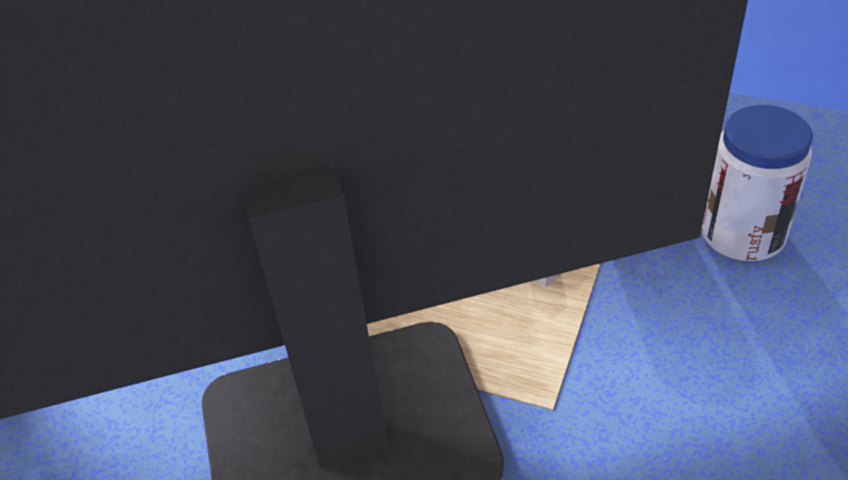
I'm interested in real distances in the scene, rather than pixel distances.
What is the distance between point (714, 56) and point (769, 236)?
29.9cm

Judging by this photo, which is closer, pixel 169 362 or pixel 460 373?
pixel 169 362

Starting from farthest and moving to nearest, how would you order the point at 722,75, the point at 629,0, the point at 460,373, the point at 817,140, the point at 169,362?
1. the point at 817,140
2. the point at 460,373
3. the point at 169,362
4. the point at 722,75
5. the point at 629,0

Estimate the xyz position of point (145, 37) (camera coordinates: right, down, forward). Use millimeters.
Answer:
(-137, -100, 464)

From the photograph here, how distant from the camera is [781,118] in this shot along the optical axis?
0.793 m

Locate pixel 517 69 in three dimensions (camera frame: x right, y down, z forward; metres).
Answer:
(0.054, -0.098, 0.540)

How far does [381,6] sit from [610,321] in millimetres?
423

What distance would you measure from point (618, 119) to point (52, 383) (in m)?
0.403

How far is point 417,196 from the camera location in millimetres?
588

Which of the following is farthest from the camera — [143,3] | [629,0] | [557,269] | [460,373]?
[460,373]

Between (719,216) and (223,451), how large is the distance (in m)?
0.468

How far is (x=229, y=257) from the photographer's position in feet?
1.903

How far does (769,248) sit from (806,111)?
0.766ft

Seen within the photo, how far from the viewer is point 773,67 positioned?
7.763 feet

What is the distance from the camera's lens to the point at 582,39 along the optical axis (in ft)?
1.765

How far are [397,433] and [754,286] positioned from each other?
1.134 ft

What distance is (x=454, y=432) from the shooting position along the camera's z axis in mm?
735

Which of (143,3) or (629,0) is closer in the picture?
(143,3)

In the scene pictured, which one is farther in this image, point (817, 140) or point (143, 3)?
point (817, 140)

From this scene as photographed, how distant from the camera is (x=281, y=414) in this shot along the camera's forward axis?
758 millimetres

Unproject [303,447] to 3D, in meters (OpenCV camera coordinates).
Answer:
(-0.094, 0.162, 0.735)

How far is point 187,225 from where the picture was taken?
0.553 metres

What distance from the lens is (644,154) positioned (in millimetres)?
617
